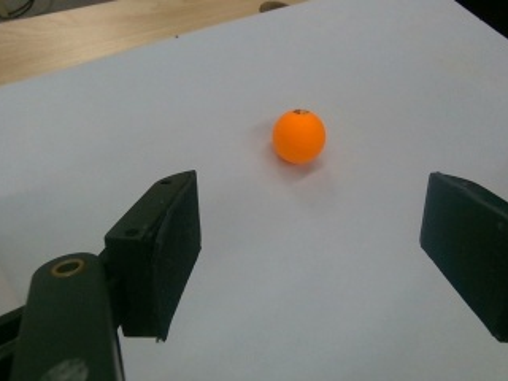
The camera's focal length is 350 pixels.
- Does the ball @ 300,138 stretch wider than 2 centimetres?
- yes
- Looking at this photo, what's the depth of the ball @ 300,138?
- 24.7 centimetres
